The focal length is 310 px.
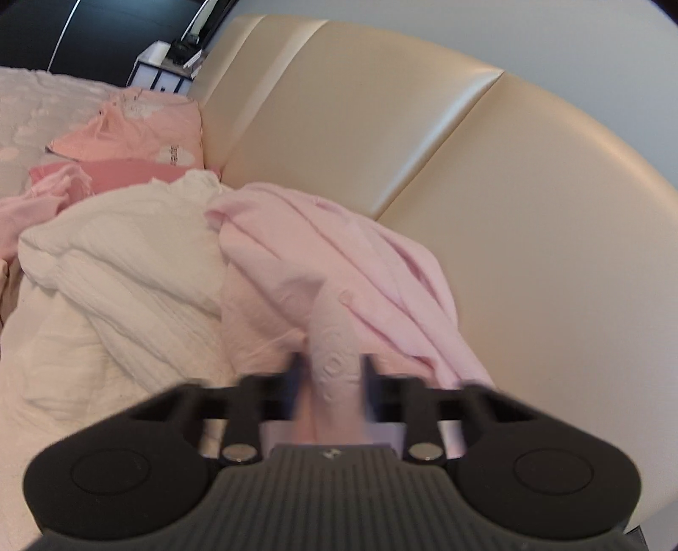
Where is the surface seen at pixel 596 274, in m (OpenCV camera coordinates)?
(0.242, -0.009, 0.218)

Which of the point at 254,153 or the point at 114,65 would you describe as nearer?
the point at 254,153

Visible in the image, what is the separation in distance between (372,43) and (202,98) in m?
0.831

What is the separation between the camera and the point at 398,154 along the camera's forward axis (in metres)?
0.373

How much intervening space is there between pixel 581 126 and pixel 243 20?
4.192ft

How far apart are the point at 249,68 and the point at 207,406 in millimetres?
933

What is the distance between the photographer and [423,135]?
1.153 ft

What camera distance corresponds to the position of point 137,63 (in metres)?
1.012

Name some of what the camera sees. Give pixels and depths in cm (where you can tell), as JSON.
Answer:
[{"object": "white ribbed garment", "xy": [118, 263]}, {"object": "cream headboard", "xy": [487, 178], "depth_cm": 29.8}, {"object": "pale pink garment", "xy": [339, 271]}]

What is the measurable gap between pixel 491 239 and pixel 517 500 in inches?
11.71

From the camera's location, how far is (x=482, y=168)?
30.2 cm

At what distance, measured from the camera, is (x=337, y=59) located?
46.9 cm

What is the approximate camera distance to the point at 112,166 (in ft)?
1.544

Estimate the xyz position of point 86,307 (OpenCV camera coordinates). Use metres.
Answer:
(-0.136, 0.013, 0.135)

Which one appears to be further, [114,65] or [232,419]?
[114,65]

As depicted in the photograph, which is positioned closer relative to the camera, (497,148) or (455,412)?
(455,412)

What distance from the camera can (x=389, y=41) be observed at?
39.2 centimetres

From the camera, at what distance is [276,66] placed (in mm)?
617
